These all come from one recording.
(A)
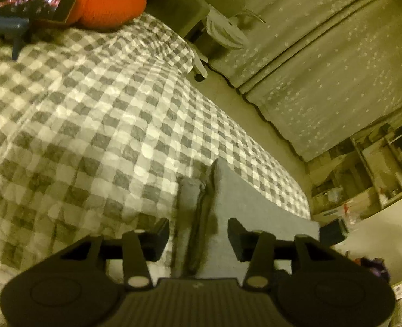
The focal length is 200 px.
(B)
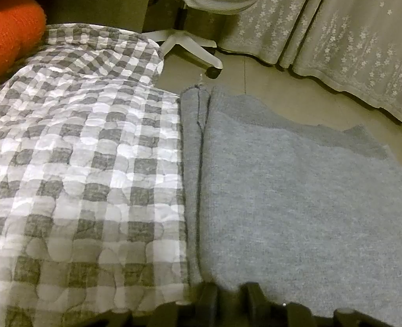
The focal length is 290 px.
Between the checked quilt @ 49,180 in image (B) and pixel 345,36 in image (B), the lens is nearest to the checked quilt @ 49,180 in image (B).
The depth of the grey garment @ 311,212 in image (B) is 0.208 m.
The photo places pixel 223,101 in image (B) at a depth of 0.295 m.
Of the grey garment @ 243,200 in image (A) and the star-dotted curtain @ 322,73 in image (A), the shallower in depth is the grey garment.
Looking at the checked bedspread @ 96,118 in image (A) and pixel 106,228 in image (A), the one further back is the checked bedspread @ 96,118 in image (A).
